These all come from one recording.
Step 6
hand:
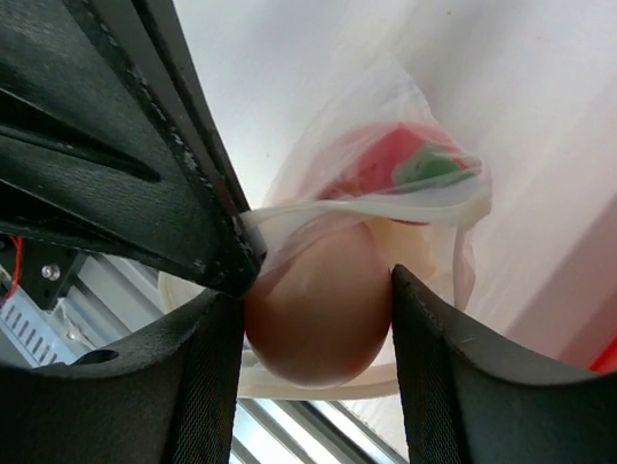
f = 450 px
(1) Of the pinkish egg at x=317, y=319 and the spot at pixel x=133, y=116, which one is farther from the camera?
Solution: I'd go with the pinkish egg at x=317, y=319.
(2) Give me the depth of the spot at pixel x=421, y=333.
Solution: The depth is 10.6 centimetres.
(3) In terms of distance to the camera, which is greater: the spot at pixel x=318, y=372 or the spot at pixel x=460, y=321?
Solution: The spot at pixel x=318, y=372 is the farther one.
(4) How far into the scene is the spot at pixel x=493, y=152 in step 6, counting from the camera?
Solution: 26.5 centimetres.
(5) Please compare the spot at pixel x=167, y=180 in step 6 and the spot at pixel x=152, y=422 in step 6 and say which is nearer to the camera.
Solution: The spot at pixel x=152, y=422 in step 6 is the nearer one.
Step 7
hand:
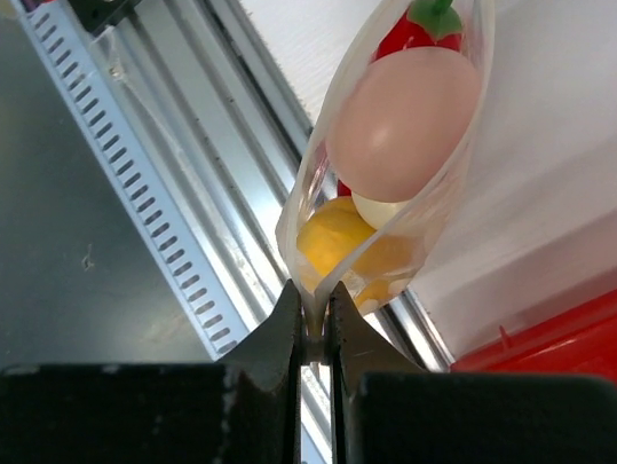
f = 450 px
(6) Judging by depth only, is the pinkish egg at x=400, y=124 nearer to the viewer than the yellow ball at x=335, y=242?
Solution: yes
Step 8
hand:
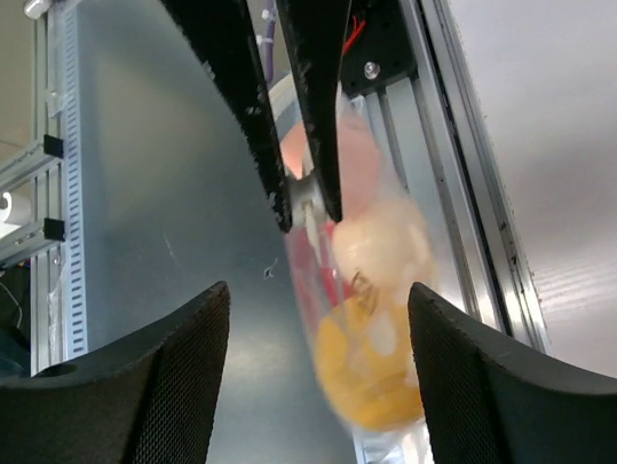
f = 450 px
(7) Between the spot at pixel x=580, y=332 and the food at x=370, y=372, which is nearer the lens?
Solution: The food at x=370, y=372 is closer to the camera.
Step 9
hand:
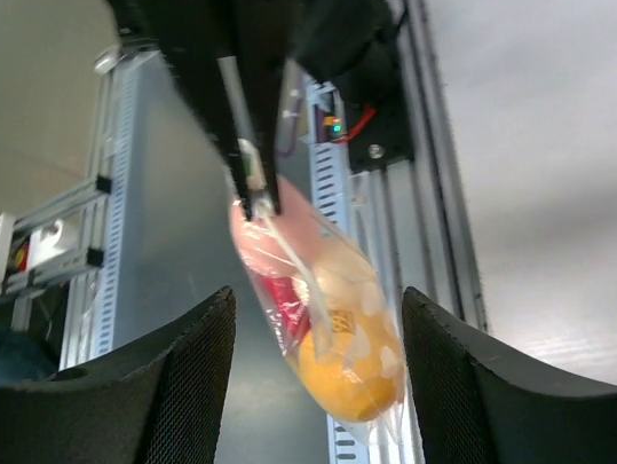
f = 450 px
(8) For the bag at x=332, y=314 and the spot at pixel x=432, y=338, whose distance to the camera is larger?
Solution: The bag at x=332, y=314 is the farther one.
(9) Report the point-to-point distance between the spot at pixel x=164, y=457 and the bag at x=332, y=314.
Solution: Just about 14.3 centimetres.
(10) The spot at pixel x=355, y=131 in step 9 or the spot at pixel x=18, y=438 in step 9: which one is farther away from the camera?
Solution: The spot at pixel x=355, y=131 in step 9 is the farther one.
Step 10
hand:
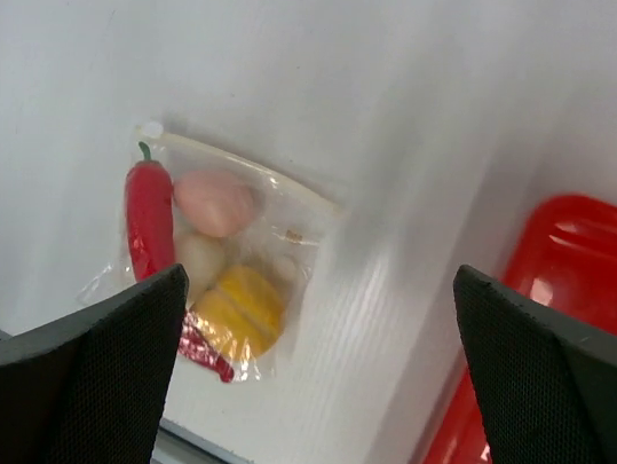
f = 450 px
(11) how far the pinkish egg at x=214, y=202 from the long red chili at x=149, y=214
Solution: ~4.7 centimetres
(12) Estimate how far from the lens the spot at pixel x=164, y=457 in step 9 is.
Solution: It's 8.2 centimetres away.
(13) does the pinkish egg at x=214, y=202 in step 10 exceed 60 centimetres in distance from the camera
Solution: no
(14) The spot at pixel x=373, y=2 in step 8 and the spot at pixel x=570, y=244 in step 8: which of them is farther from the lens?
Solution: The spot at pixel x=373, y=2 in step 8 is further.
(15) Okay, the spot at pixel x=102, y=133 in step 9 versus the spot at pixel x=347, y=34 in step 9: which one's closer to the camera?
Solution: That's the spot at pixel x=347, y=34 in step 9.
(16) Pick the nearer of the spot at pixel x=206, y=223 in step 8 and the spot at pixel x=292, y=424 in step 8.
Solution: The spot at pixel x=292, y=424 in step 8 is nearer the lens.
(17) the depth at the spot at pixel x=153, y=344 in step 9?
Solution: Its depth is about 9.4 centimetres.
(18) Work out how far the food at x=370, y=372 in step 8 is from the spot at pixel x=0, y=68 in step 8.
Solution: Approximately 111.6 centimetres.
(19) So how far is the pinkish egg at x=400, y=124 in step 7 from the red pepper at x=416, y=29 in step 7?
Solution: My estimate is 4.3 centimetres.
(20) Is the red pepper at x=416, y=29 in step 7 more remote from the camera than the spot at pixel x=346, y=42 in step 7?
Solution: no
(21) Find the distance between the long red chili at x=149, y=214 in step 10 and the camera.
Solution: It's roughly 31.4 centimetres from the lens.
